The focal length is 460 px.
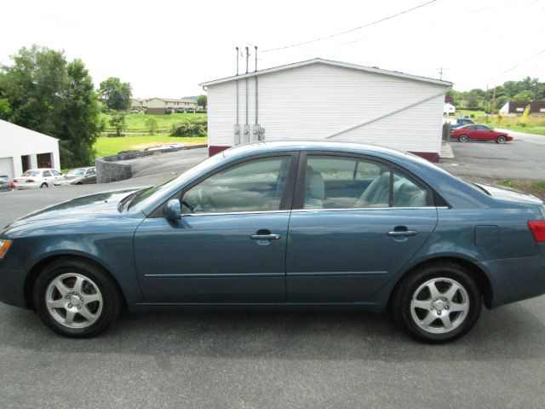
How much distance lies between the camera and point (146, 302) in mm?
3537

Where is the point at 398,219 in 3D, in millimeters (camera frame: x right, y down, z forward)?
(948, 112, 3434)

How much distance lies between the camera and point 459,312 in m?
3.51

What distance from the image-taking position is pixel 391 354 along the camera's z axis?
3.39 meters

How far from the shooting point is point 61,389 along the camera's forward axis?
9.54 feet

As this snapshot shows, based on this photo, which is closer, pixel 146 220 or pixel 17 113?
pixel 146 220

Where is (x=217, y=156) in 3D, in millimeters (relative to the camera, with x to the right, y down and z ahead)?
(-466, -408, 3887)

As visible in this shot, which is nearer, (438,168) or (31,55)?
(438,168)

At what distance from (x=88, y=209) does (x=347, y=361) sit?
94.7 inches

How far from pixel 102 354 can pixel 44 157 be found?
49.3 metres

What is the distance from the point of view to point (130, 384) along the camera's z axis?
2.97 m

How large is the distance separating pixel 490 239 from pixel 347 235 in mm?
1087

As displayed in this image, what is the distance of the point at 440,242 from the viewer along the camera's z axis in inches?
134

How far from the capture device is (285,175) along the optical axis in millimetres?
3586

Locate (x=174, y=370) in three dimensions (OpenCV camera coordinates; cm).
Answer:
(-67, 114, 315)

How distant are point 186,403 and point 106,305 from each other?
1.15 metres

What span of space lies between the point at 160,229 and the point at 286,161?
1.10m

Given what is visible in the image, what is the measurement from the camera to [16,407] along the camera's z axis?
272 centimetres

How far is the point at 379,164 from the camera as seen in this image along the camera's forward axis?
11.9ft

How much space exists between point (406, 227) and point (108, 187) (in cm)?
1567

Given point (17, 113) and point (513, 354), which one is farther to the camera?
point (17, 113)
